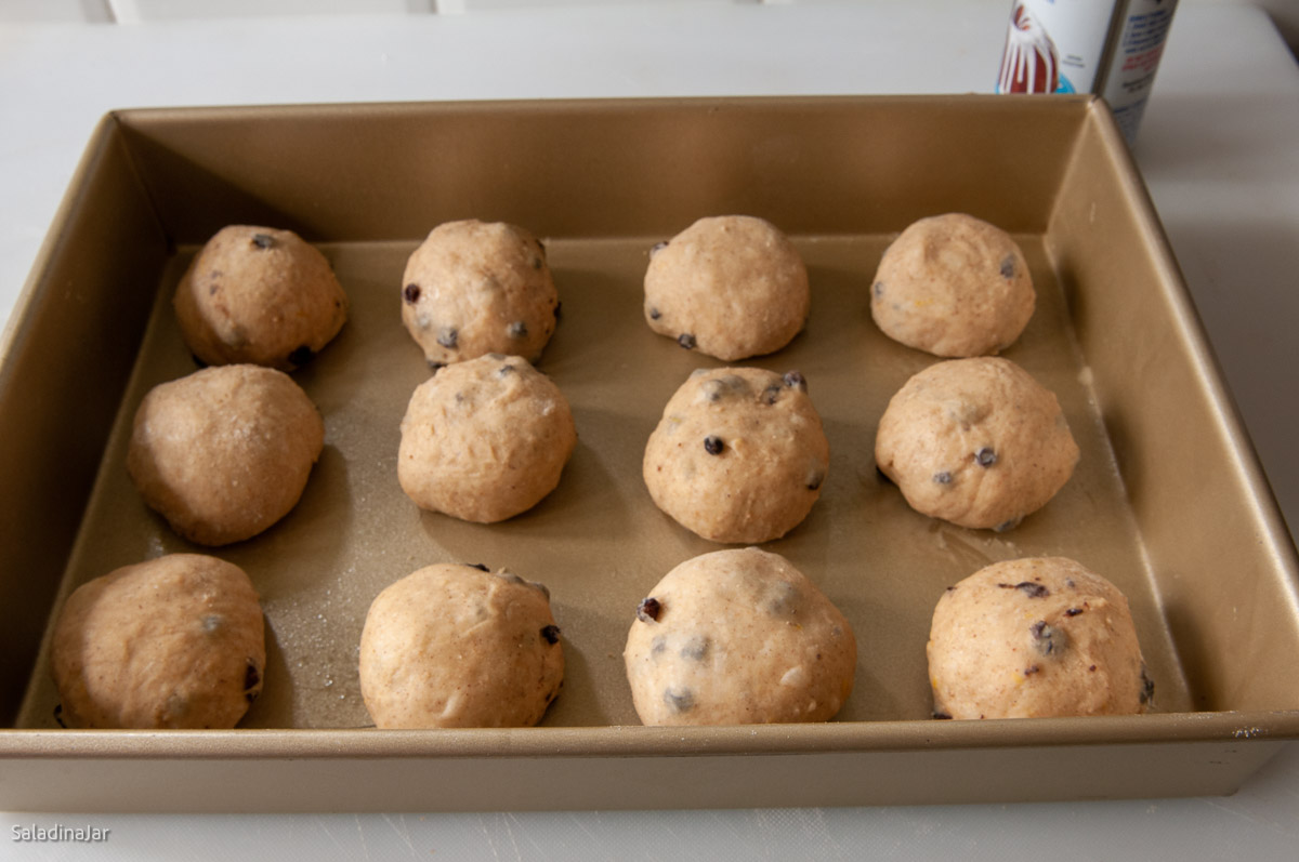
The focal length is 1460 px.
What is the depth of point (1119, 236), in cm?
47.7
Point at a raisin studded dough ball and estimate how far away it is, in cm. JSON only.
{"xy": [738, 644], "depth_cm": 39.1}
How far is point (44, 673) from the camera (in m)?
0.42
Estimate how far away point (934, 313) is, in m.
0.48
